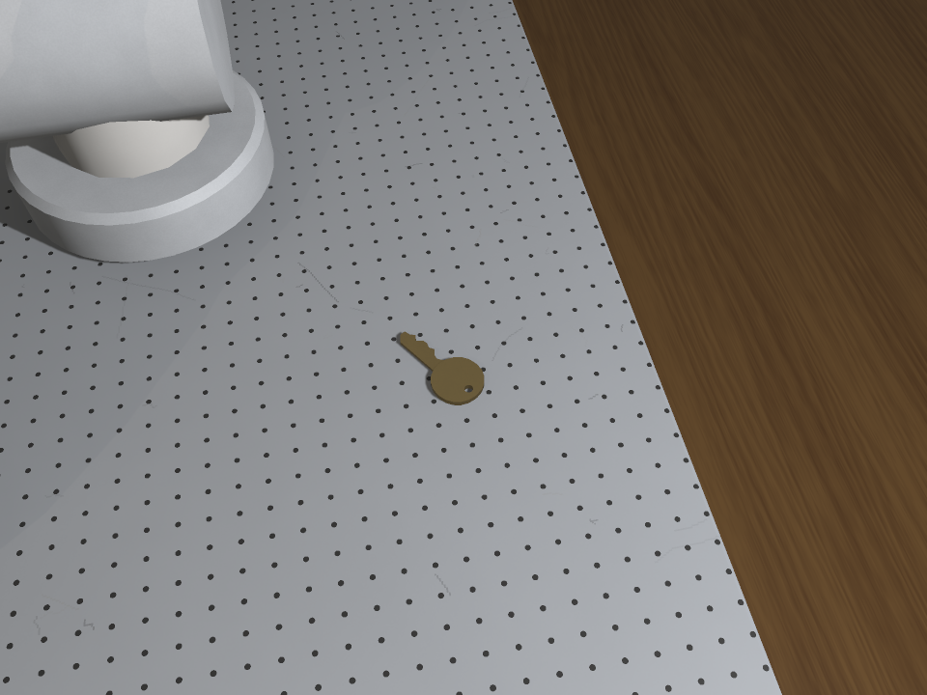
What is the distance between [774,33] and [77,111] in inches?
71.28

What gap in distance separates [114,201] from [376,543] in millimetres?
213

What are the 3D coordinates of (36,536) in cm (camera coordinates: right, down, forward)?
(-17.7, 7.8, 36.3)

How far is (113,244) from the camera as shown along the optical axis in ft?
1.422

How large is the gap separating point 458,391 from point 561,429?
5.0cm

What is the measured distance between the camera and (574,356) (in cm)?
41.3

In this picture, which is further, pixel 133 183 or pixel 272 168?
pixel 272 168

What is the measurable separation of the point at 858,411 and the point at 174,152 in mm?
1187

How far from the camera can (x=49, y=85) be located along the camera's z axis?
0.372 metres

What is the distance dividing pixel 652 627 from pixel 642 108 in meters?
1.552

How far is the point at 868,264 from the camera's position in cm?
150.8

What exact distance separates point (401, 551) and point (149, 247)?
8.02 inches

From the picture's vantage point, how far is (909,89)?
1775 millimetres

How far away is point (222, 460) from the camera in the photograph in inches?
15.06

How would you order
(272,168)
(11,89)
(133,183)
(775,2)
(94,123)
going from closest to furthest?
(11,89)
(94,123)
(133,183)
(272,168)
(775,2)

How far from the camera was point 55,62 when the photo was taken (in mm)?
367

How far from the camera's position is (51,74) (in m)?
0.370

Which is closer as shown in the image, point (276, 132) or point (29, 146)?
point (29, 146)

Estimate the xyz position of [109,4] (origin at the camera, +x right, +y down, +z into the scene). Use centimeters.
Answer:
(-14.5, -14.1, 35.9)

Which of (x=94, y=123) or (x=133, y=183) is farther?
(x=133, y=183)

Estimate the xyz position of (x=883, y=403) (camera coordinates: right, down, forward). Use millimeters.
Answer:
(645, 85, 1346)

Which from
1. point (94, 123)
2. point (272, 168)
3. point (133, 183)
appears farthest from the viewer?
point (272, 168)

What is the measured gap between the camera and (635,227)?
1.562 metres
